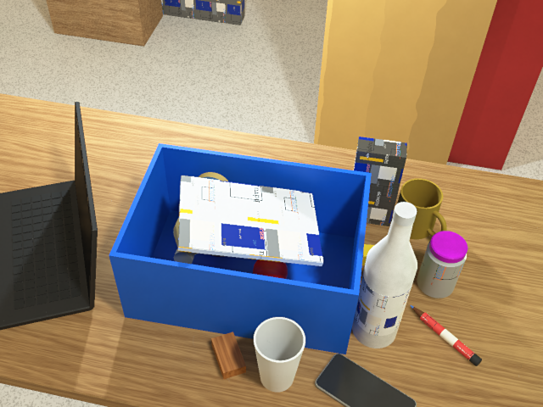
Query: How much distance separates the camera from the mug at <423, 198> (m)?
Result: 1.26 meters.
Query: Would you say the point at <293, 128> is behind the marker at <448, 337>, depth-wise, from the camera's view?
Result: Yep.
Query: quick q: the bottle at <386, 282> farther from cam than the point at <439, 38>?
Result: Nope.
